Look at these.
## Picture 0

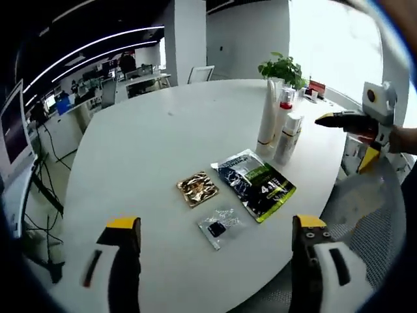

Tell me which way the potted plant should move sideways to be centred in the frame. left
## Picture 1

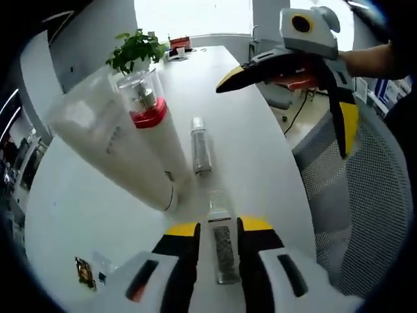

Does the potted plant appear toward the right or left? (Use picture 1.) left
